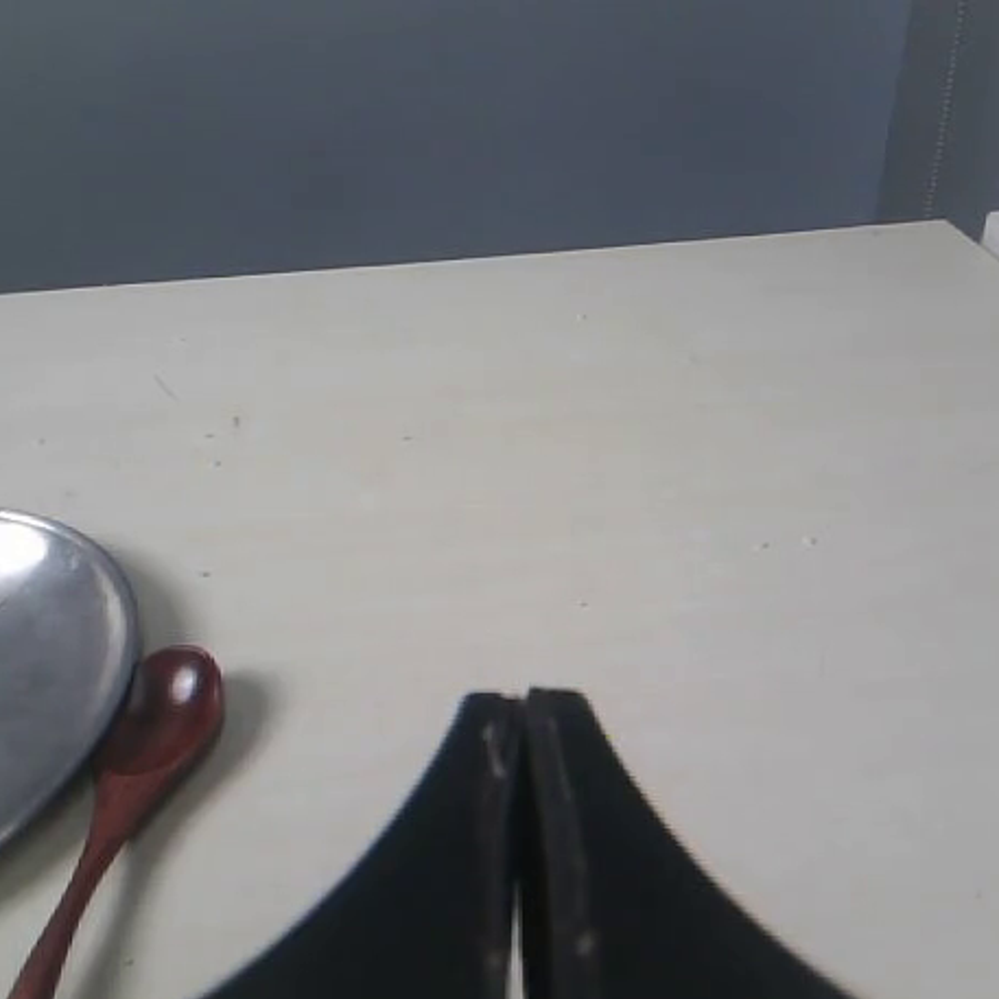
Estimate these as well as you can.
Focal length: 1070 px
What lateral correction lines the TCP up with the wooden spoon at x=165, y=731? Left 4.4 inches
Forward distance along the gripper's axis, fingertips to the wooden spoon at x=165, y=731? 7.5 inches
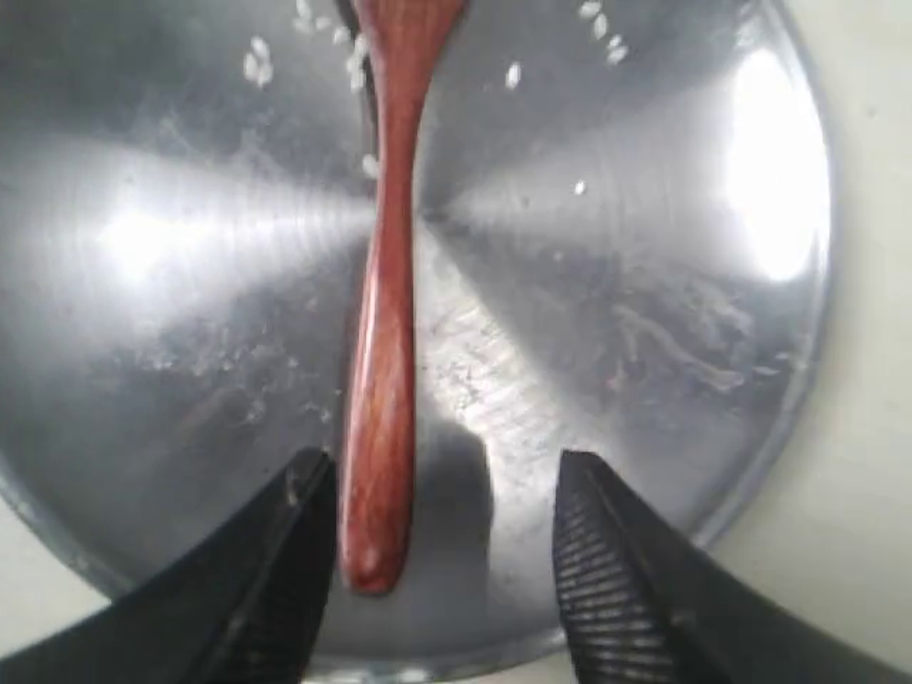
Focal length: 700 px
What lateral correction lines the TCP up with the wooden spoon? Left 0.4 inches
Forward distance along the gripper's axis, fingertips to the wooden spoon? 2.8 inches
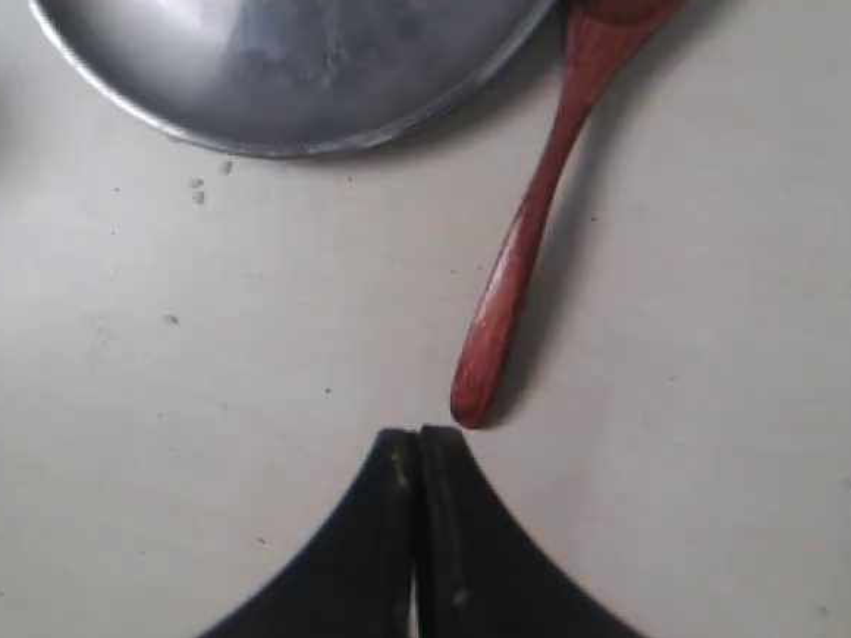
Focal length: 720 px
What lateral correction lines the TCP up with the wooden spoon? Right 2.3 inches
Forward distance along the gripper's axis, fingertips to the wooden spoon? 4.9 inches
